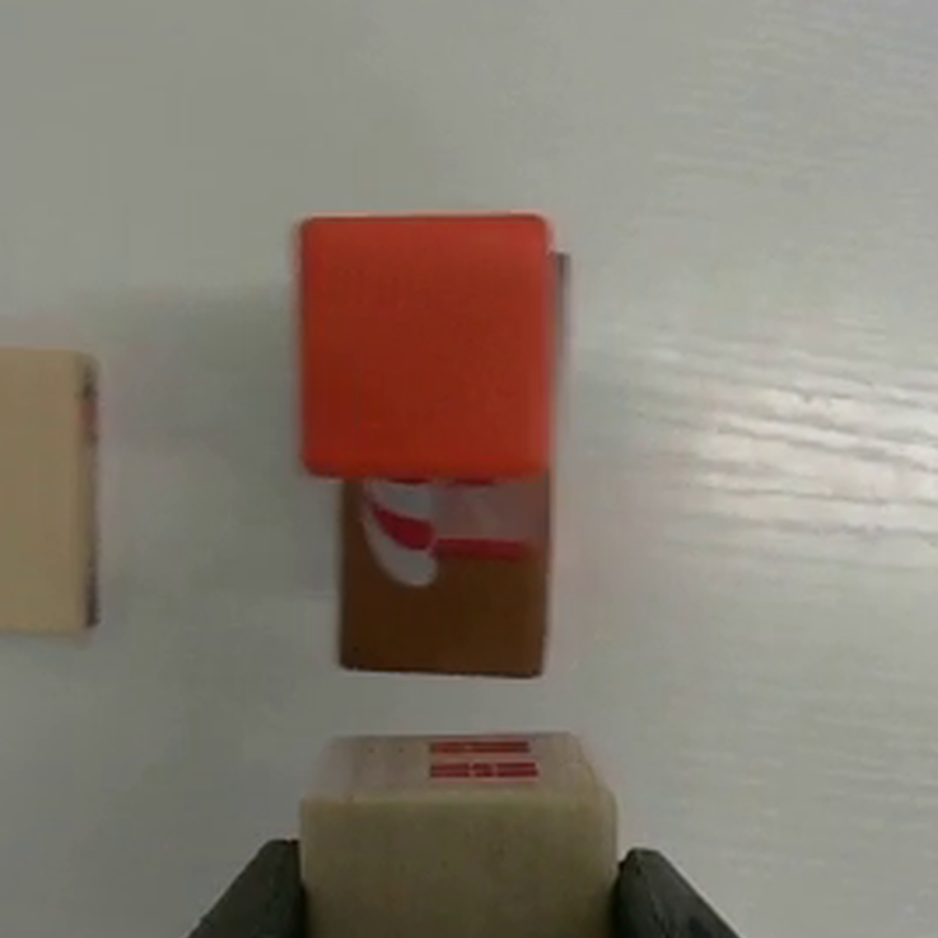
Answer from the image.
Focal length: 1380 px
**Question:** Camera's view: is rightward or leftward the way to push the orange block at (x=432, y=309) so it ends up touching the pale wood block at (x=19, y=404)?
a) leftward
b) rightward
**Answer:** a) leftward

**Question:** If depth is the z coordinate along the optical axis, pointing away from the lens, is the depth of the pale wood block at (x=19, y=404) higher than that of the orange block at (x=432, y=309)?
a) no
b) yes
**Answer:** b) yes

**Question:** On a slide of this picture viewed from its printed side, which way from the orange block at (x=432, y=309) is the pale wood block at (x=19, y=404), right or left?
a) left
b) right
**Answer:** a) left

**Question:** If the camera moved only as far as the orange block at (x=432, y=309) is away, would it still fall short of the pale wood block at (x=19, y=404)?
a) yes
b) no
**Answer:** a) yes

